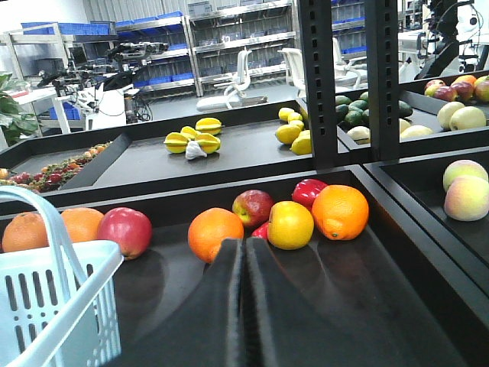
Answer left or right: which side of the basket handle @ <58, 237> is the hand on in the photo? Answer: right
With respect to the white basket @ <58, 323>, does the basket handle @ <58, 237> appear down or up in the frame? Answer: up
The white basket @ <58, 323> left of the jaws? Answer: yes
